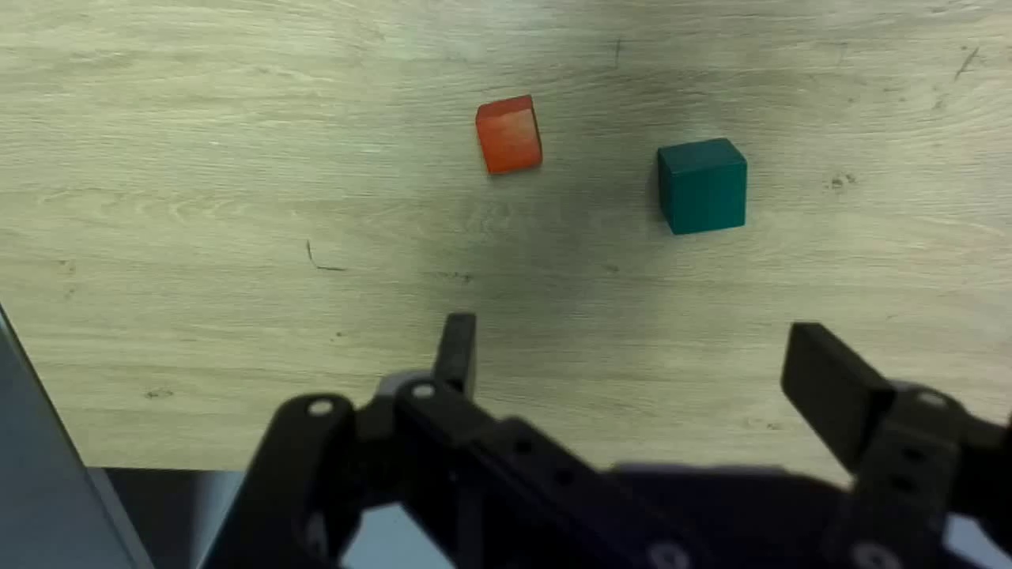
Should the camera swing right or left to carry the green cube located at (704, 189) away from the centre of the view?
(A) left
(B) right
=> (A) left
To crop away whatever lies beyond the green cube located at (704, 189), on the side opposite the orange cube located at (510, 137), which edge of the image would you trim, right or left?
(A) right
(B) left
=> (A) right
